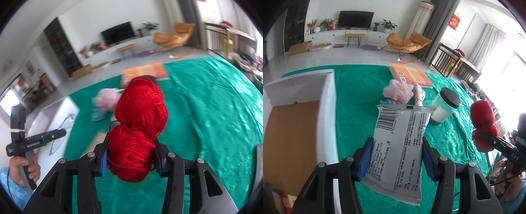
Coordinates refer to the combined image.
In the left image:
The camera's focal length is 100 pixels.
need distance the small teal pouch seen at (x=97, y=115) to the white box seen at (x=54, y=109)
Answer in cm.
Roughly 30.7 cm.
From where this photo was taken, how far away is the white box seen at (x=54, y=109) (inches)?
Roughly 17.4 in.
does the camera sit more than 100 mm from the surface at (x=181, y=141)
Yes.
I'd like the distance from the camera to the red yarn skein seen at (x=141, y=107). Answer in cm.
Roughly 9.1 cm.
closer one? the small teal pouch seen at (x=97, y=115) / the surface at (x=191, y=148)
The surface at (x=191, y=148).
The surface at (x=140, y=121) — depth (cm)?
Roughly 9.1 cm.
